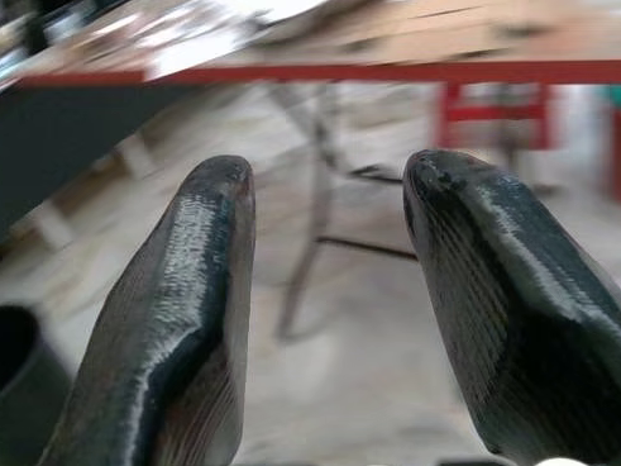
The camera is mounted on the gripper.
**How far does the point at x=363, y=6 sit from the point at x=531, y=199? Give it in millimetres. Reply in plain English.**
It comes to 482 mm.

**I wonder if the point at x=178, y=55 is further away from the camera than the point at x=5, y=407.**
No.

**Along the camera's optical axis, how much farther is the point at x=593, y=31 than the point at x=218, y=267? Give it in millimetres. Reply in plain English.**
I'd say 299 mm.

